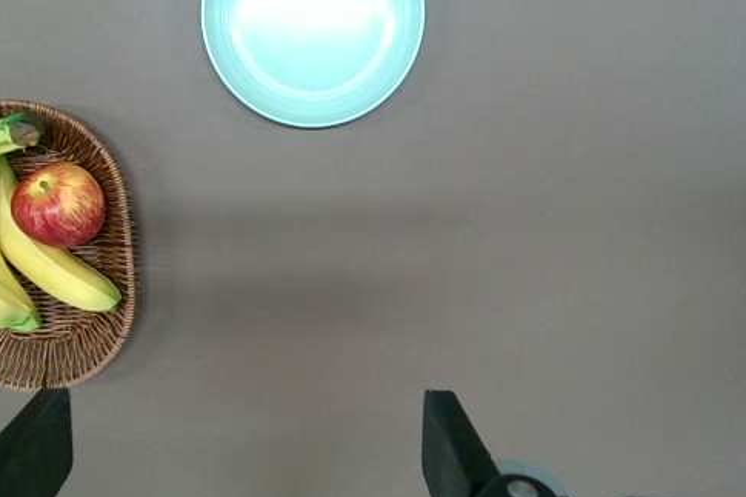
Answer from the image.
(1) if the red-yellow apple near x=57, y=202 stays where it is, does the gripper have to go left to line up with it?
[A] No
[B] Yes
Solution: B
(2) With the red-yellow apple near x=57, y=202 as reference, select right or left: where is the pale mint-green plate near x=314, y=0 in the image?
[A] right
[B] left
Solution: A
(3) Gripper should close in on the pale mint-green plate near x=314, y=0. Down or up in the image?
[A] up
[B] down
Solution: A
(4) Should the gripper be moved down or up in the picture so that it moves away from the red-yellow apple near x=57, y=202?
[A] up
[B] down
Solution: B
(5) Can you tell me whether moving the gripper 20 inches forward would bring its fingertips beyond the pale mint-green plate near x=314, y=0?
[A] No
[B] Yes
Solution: B
